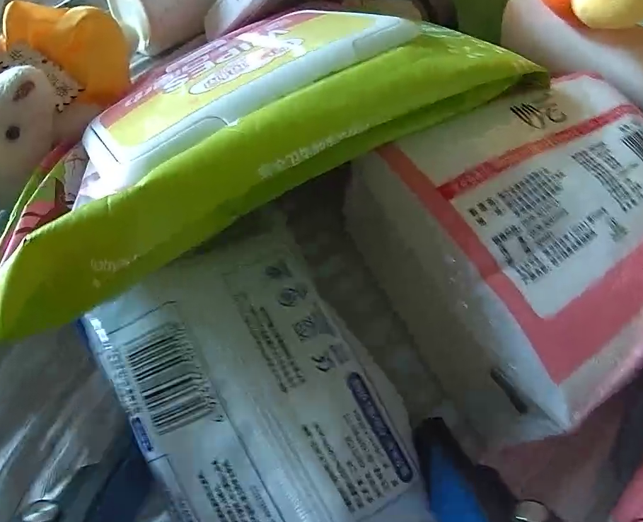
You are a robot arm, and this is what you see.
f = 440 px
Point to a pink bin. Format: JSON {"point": null}
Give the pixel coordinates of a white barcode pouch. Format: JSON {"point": [252, 426]}
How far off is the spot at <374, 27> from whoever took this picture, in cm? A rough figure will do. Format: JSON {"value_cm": 11}
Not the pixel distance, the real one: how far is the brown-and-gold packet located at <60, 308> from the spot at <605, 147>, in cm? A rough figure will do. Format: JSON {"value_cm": null}
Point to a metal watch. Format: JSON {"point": null}
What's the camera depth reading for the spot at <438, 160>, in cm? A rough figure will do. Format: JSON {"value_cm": 10}
